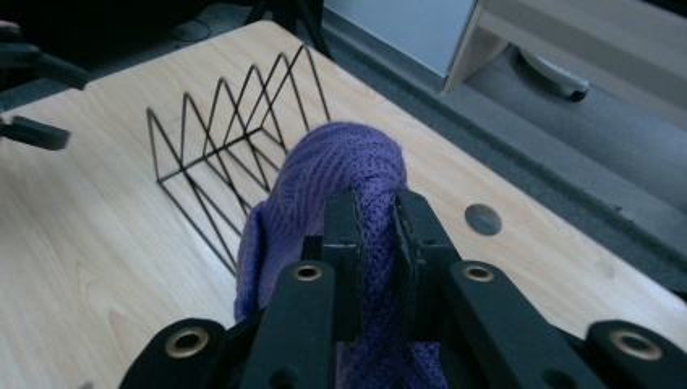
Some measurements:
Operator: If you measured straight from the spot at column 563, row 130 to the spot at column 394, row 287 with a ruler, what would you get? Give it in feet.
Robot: 5.7 feet
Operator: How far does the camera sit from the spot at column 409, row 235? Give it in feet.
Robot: 0.3 feet
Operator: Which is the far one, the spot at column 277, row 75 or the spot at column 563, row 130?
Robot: the spot at column 563, row 130
